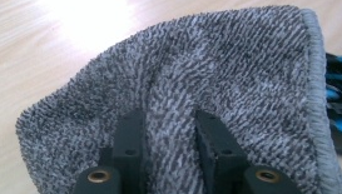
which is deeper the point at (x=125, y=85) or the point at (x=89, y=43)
The point at (x=89, y=43).
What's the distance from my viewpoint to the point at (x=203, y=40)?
0.105m.
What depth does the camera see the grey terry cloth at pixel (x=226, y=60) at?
0.103m.
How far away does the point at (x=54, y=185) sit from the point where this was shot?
0.091m.
